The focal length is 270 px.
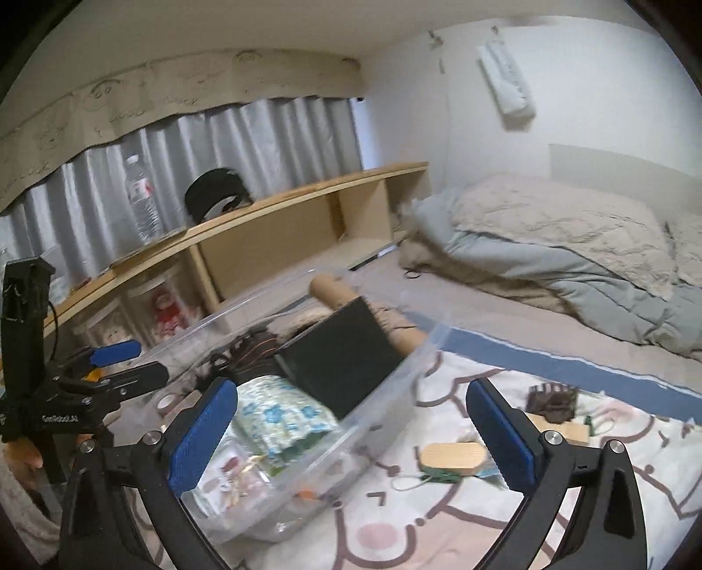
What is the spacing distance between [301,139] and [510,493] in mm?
1236

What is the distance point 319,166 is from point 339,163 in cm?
12.6

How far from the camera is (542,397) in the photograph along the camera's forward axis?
0.307 m

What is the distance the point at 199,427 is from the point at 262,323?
0.329 m

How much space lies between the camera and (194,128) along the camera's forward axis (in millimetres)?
660

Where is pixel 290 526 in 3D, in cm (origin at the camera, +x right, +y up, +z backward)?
(-7.6, -27.3, -24.0)

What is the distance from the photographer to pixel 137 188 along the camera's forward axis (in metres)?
0.432

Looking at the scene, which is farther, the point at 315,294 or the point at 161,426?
the point at 315,294

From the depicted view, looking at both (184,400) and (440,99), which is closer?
(184,400)

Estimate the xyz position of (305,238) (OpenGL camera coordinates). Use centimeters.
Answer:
(-18.7, 25.2, -104.2)

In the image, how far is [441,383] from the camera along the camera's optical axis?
17.35 inches

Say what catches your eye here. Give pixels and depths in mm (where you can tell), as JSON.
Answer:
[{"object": "clear plastic bin", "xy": [395, 390]}, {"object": "black box", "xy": [347, 355], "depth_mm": 290}, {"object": "wooden block", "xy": [452, 456], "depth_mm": 305}, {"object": "floral pouch", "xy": [281, 415], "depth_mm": 219}]

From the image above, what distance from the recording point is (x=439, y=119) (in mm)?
933

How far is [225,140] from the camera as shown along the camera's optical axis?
0.764 metres

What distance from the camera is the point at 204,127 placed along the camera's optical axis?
0.688 metres

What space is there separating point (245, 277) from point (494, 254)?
2.557ft

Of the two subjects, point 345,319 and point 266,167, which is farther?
point 266,167

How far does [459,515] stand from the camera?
238mm
